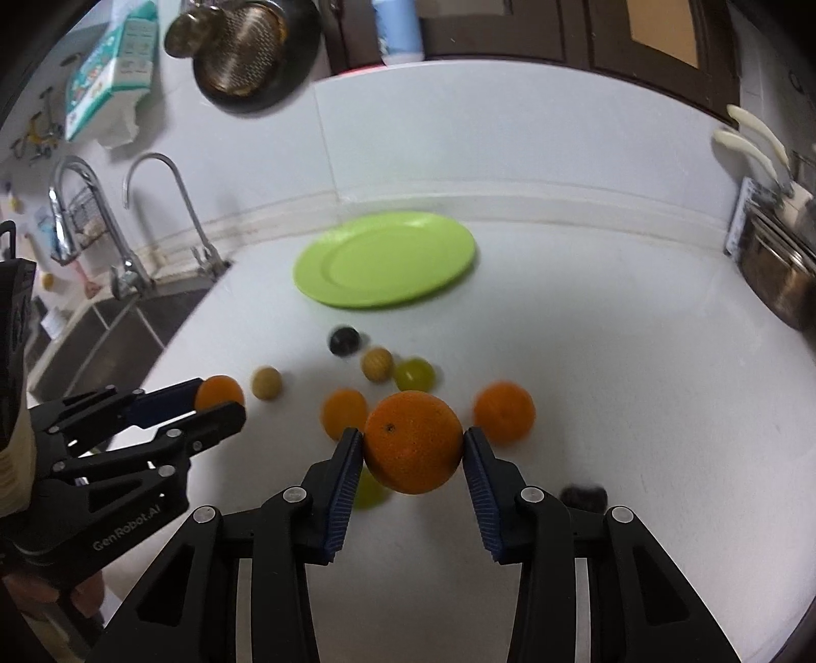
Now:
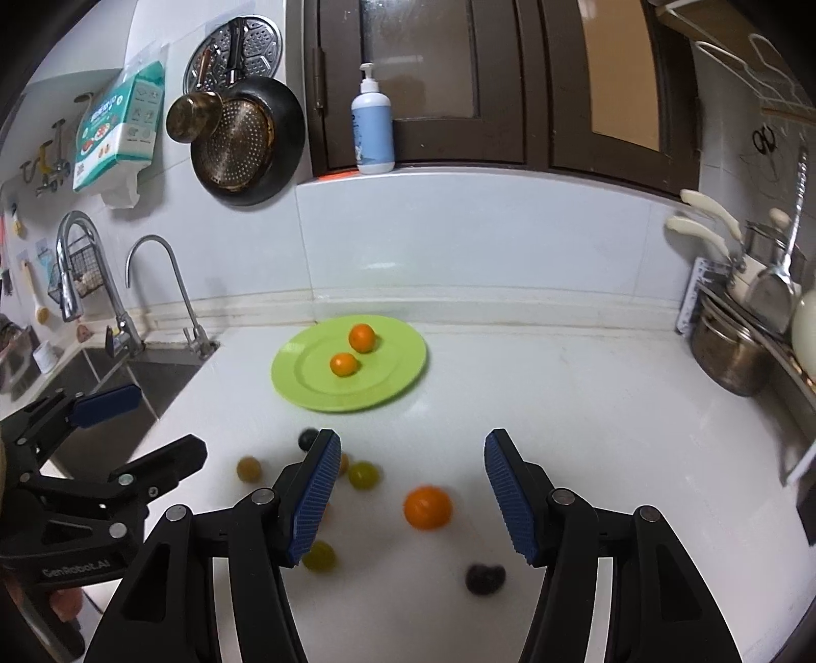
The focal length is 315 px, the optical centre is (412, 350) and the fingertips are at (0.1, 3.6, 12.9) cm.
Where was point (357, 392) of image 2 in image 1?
[396, 287]
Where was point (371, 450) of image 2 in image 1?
[420, 348]
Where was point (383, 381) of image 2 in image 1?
[426, 275]
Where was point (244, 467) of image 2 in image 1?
[260, 380]
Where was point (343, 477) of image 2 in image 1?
[389, 382]
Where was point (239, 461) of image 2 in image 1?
[255, 373]
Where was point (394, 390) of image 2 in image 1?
[440, 283]
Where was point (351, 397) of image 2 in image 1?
[390, 292]
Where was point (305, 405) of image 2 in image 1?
[335, 304]
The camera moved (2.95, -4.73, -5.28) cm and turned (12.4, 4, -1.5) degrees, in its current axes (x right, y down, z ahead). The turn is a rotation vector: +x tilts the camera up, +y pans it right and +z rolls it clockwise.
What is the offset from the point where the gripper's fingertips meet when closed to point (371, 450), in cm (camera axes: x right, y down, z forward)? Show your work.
Match in image 1: (420, 348)
Lens distortion: too large to triangulate
Estimated depth ≈ 31.6 cm
Right of the camera ≈ -4.3 cm
Down from the camera ≈ 10.5 cm
From the fingertips = (right, down, depth) - fingertips = (-4.3, 10.5, 31.6) - (0.1, 3.6, 12.9) = (-4.4, 6.9, 18.7) cm
Would closing now pinch that exact spot? no
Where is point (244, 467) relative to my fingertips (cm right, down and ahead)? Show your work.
Match in image 1: (260, 380)
Lens distortion: too large to triangulate
Estimated depth ≈ 26.8 cm
Right of the camera ≈ -16.9 cm
Down from the camera ≈ 11.8 cm
From the fingertips = (right, down, depth) - fingertips = (-16.9, 11.8, 26.8) - (0.1, 3.6, 12.9) = (-17.0, 8.2, 13.9) cm
Would closing now pinch that exact spot? no
